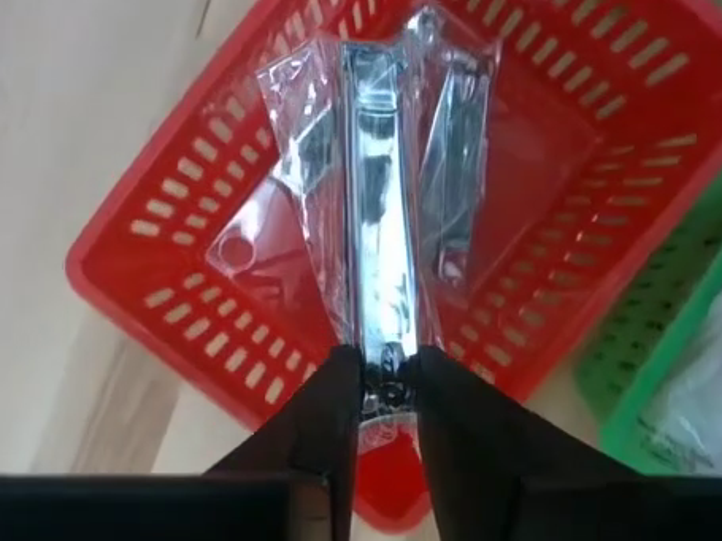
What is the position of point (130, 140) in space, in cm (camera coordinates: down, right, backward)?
(-4.7, -8.3, -18.2)

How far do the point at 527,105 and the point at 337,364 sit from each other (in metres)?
0.129

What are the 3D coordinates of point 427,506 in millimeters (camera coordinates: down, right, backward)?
(61, 17, -132)

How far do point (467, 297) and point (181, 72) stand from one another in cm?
12.9

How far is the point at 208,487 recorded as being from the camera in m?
0.033

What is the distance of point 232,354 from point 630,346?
118mm

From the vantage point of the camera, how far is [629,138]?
0.168 meters

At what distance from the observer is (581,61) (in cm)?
16.1

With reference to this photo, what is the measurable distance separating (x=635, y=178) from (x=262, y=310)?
12.5 centimetres

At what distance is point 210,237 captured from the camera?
17.8 centimetres

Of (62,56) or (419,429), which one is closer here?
(419,429)

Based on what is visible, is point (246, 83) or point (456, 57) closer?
point (246, 83)

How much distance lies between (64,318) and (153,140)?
0.096 meters

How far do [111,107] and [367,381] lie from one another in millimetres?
145

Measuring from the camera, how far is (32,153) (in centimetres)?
18.2

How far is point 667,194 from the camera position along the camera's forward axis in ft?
0.438

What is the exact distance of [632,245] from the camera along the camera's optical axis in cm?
13.1

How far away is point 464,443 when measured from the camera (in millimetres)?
73

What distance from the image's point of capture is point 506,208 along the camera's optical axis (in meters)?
0.182

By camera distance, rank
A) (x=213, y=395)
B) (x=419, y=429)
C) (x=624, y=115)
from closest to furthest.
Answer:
(x=419, y=429)
(x=213, y=395)
(x=624, y=115)

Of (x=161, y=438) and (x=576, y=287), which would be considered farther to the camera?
(x=161, y=438)

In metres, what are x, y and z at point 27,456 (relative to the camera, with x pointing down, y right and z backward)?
(0.070, -0.126, -0.187)

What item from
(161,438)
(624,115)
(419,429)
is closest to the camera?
(419,429)
